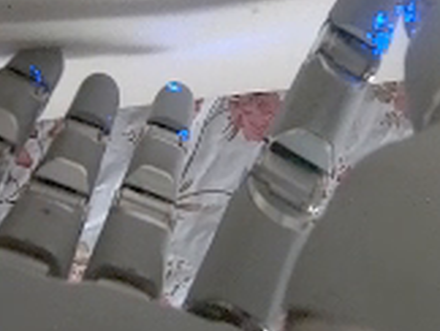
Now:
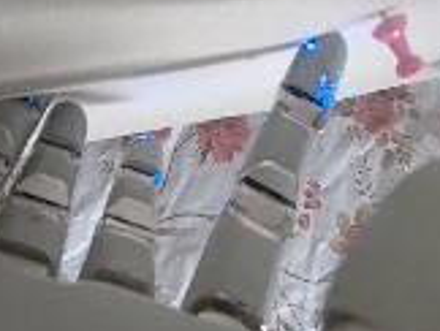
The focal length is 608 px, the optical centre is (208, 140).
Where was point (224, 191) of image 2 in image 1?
[247, 167]
